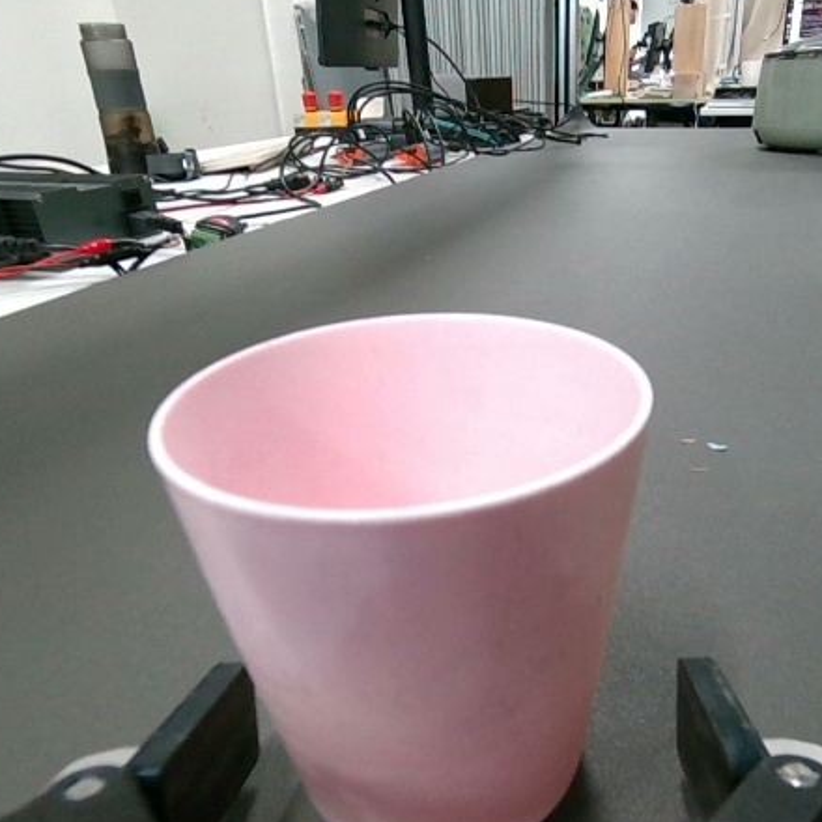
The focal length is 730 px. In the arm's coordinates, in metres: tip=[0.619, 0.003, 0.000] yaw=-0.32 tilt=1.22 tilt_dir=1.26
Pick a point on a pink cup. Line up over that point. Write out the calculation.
Pink cup: pixel (400, 488)
Spot straight below the gripper: (470, 709)
Gap right in the image ~ -0.011 m
Gap up in the image ~ 0.010 m
Image right, in the arm's axes = (cos(yaw), sin(yaw)) = (cos(-0.32), sin(-0.32)) = (0.949, -0.315)
Image up, in the arm's axes = (-sin(yaw), cos(yaw)) = (0.315, 0.949)
Move = gap right * image right + gap up * image up = -0.011 * (0.949, -0.315) + 0.010 * (0.315, 0.949) = (-0.007, 0.013) m
New position = tip + move = (0.619, 0.003) + (-0.007, 0.013) = (0.612, 0.016) m
Length of the move = sqrt((-0.007)**2 + 0.013**2) = 0.015 m
Lined up to begin with (within 0.02 m)? 0.015 < 0.02, so yes
